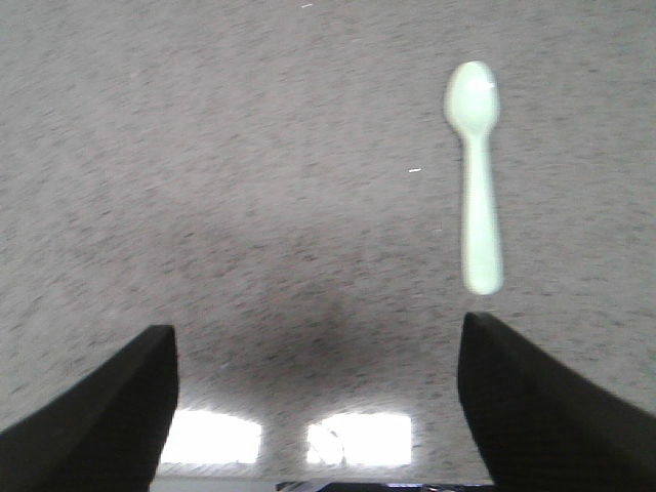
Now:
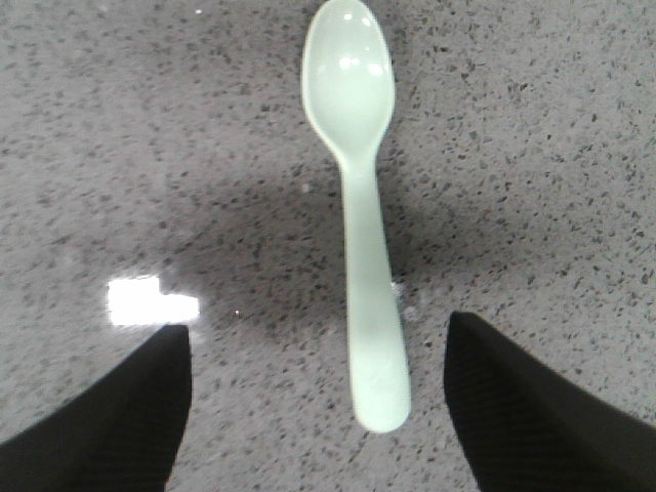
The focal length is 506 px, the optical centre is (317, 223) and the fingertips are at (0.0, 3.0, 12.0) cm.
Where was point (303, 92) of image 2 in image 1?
[446, 107]
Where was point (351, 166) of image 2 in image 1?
[473, 141]
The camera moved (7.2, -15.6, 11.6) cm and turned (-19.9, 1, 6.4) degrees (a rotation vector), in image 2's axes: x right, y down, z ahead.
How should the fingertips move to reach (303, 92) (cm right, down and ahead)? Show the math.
Match in image 1: (446, 107)
Lens distortion: small
With the camera's turn undone = (446, 107) rotated by (19.9, -1, -6.4) degrees = (430, -118)
Shift in y = -118 - 92 = -210 px
Pixels from centre = -118 - 223 = -341 px
Depth = (focal length * move down - pixels from centre * move ahead) / shift = (506 * (-15.6) - (-341) * 11.6) / (-210) = (-7893.6 - (-3955.6)) / (-210) = -3938 / (-210) = 18.8 cm
Right of the camera = (x - centre x) * depth / focal length = (303 - 317) * 18.8 / 506 = -0.5 cm
Down from the camera = (y - centre y) * depth / focal length = (92 - 223) * 18.8 / 506 = -4.9 cm
From the fingertips = (right, down, depth) - fingertips = (-0.5, -4.9, 18.8) - (0.0, 3.0, 12.0) = (-0.5, -7.9, 6.8) cm
Between the fingers? no
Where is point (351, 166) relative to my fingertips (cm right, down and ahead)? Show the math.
Match in image 1: (473, 141)
Lens distortion: small
With the camera's turn undone = (473, 141) rotated by (19.9, -1, -6.4) degrees = (462, -77)
Shift in y = -77 - 166 = -243 px
Pixels from centre = -77 - 223 = -300 px
Depth = (focal length * move down - pixels from centre * move ahead) / shift = (506 * (-15.6) - (-300) * 11.6) / (-243) = (-7893.6 - (-3480)) / (-243) = -4413.6 / (-243) = 18.2 cm
Right of the camera = (x - centre x) * depth / focal length = (351 - 317) * 18.2 / 506 = 1.2 cm
Down from the camera = (y - centre y) * depth / focal length = (166 - 223) * 18.2 / 506 = -2.1 cm
From the fingertips = (right, down, depth) - fingertips = (1.2, -2.1, 18.2) - (0.0, 3.0, 12.0) = (1.2, -5.1, 6.2) cm
Between the fingers? no
